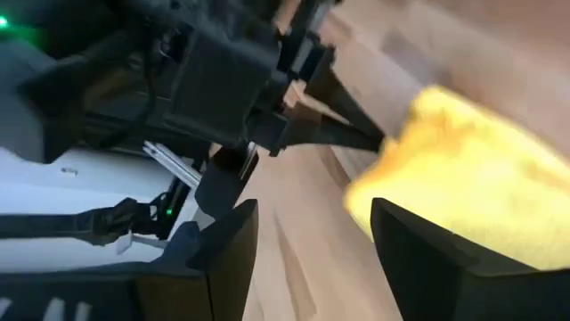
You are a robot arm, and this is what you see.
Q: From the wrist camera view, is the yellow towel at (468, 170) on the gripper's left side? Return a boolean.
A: False
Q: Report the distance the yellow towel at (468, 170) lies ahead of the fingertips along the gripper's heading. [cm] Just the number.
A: 4.3
